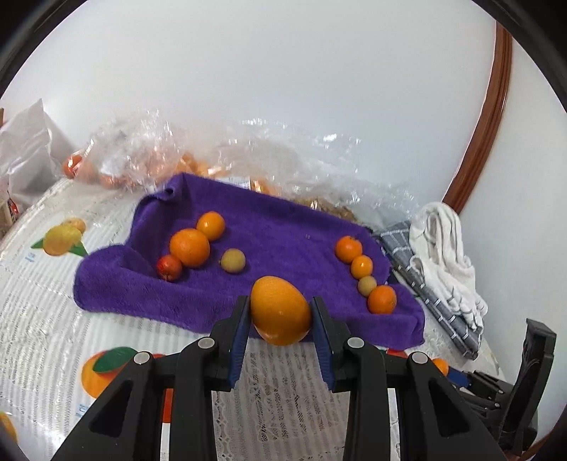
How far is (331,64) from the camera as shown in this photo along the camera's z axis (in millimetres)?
308

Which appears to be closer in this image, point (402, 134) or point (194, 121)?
point (194, 121)

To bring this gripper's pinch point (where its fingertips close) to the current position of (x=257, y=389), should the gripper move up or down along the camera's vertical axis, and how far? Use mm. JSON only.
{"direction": "down", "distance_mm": 73}

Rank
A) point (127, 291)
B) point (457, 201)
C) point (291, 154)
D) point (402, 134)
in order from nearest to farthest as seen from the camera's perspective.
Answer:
point (127, 291), point (291, 154), point (402, 134), point (457, 201)

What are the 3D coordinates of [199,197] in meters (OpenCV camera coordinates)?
(-0.114, -0.069, 0.290)

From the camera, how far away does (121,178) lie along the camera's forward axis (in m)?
0.239

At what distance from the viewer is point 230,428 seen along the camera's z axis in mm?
106

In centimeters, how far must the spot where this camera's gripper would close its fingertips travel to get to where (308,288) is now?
11.9

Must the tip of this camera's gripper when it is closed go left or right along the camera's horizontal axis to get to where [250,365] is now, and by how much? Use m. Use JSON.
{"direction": "left", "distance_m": 0.023}

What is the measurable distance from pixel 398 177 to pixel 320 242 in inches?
13.45

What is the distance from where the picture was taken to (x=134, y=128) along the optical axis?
0.239m

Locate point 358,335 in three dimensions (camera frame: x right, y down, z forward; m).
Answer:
(0.080, 0.091, 0.199)

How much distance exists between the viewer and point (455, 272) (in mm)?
303

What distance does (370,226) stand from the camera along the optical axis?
486 mm

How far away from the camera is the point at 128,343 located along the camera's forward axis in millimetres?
122

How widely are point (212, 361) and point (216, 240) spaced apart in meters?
0.189

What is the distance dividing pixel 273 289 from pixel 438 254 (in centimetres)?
37.8

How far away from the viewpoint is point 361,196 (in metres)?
0.353

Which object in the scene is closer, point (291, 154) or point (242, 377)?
point (242, 377)

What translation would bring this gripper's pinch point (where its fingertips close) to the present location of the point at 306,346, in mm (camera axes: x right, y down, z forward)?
(24, 58, 55)

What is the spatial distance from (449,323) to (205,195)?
17.61 inches

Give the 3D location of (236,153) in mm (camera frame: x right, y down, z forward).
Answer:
(-70, -147, 321)

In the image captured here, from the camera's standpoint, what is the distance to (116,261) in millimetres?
128

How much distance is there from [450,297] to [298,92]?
47.3 cm

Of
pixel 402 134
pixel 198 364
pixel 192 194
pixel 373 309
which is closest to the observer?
pixel 198 364

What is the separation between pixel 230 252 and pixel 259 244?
67mm

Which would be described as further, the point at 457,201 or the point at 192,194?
the point at 457,201
